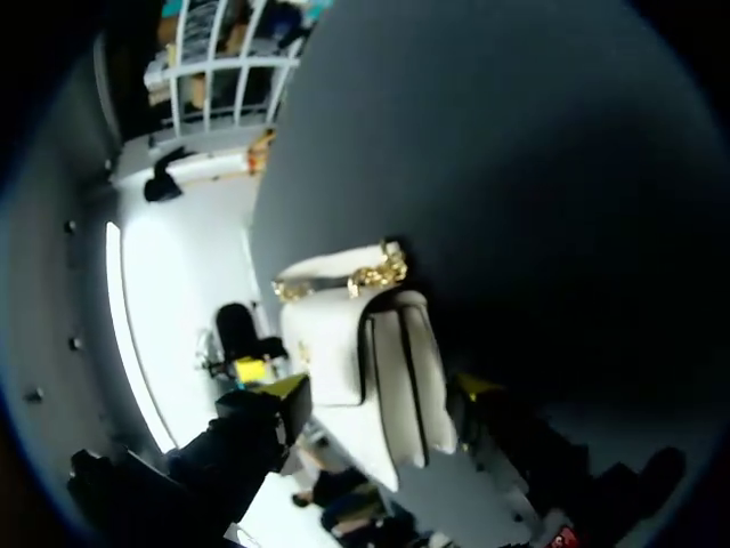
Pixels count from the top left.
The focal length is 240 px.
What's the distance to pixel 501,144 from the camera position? 78 millimetres
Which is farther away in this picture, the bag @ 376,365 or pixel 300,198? pixel 300,198
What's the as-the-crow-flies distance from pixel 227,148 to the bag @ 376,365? 3574 millimetres
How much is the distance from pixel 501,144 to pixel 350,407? 159 millimetres
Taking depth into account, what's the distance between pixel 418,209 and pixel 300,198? 200 millimetres
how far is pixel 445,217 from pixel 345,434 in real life 168 millimetres
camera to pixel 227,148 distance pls 2434 millimetres
